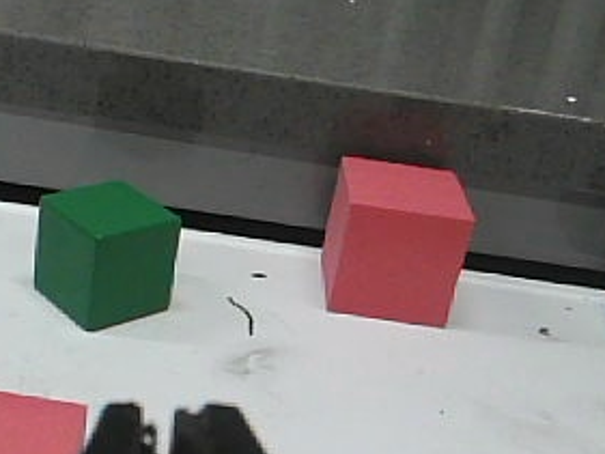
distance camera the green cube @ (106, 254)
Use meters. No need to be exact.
0.45 m
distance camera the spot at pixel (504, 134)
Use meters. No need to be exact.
0.57 m
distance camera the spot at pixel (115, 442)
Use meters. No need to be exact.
0.11 m
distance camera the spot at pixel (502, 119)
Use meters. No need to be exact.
0.56 m
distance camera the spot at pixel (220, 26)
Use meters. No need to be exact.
0.61 m
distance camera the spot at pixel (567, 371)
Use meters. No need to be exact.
0.52 m
